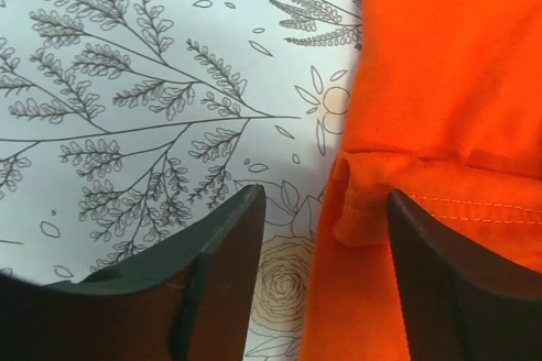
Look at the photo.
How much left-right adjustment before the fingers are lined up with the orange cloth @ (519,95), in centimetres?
Right by 7.6cm
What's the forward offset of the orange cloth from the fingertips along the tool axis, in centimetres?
4.0cm
